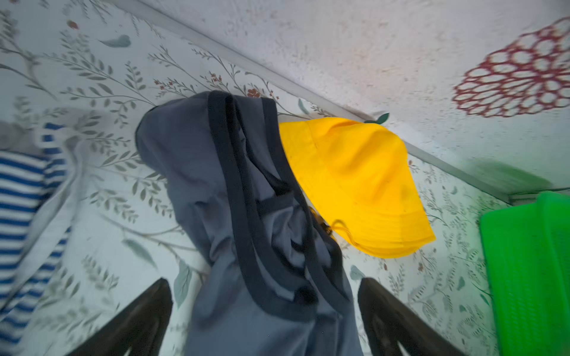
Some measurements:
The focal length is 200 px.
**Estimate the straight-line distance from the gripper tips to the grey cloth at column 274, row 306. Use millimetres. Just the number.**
119

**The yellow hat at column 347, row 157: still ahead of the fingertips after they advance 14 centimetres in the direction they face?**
Yes.

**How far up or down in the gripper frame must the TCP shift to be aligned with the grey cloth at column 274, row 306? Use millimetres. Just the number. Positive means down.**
104

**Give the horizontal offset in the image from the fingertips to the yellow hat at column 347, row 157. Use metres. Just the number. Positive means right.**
0.104

